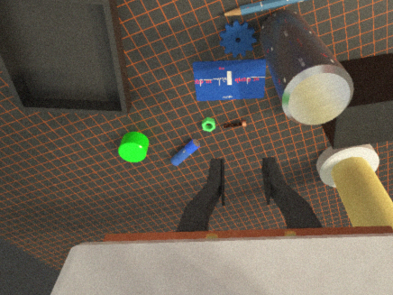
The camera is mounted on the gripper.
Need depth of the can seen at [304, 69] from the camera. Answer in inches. 7.1 in
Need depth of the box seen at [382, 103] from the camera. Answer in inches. 9.4 in
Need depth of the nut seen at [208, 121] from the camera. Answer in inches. 14.5 in
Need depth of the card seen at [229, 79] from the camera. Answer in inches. 13.1 in
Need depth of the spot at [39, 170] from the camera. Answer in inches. 17.9 in
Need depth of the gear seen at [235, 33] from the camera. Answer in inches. 11.3 in
